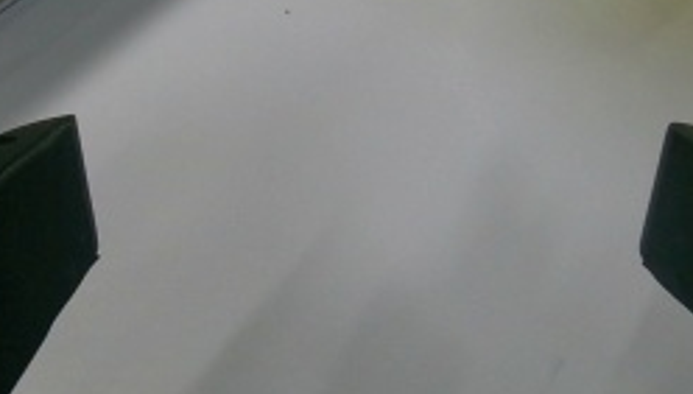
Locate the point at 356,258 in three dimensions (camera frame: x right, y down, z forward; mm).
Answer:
(2, 14, 145)

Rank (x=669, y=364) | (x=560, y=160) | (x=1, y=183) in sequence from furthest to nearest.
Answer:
(x=560, y=160), (x=669, y=364), (x=1, y=183)

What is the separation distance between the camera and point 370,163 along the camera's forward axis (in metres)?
0.157

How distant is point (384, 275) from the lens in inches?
5.62

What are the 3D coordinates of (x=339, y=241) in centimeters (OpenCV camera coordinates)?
(-0.2, 1.1, 14.7)

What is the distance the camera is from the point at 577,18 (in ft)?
0.580

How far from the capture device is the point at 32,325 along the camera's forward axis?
7.9 centimetres

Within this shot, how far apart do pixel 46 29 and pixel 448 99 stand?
5.05 inches

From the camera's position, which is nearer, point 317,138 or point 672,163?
point 672,163

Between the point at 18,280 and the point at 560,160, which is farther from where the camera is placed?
the point at 560,160

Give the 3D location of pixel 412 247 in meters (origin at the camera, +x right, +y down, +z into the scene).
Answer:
(0.015, 0.012, 0.146)

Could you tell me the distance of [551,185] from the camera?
0.151 meters

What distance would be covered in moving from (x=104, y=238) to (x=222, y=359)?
0.145 feet

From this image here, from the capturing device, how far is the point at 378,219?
15.0 centimetres

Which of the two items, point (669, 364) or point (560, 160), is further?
point (560, 160)

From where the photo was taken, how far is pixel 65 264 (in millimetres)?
87

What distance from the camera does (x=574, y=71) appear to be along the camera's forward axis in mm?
168

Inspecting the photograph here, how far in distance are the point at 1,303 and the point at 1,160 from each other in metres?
0.019

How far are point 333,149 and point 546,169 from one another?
2.13 inches

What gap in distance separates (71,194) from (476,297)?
8.9cm

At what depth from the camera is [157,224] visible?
152mm

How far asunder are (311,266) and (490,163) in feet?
0.172

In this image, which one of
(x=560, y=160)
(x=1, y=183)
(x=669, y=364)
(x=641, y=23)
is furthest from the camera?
(x=641, y=23)
